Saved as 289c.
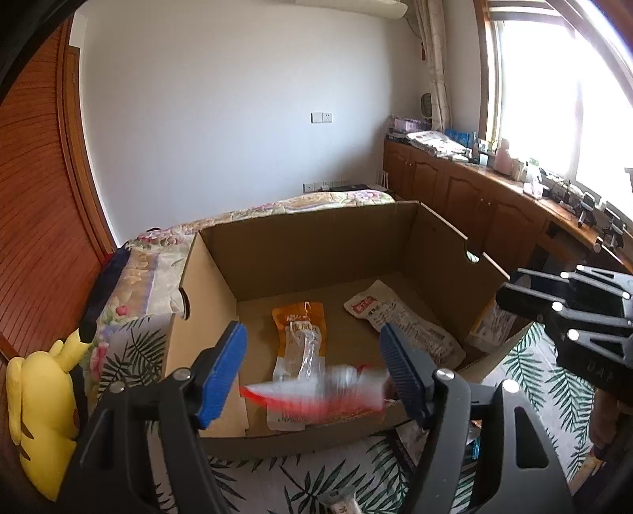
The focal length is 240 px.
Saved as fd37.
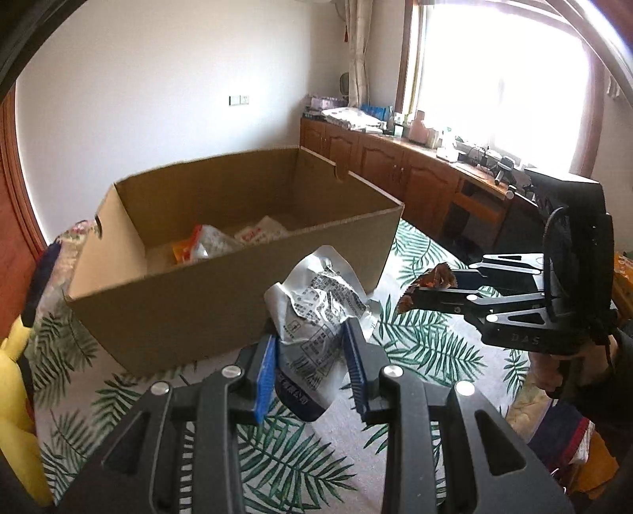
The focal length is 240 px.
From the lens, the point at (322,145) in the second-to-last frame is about 6 feet away.
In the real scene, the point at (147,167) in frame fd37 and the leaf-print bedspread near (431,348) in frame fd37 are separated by 7 feet, point to point.
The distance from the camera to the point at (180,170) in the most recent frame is 1 foot.
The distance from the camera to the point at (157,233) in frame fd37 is 1 foot.
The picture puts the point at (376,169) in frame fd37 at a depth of 5 feet.
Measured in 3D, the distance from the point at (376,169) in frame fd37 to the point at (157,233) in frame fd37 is 5 feet.
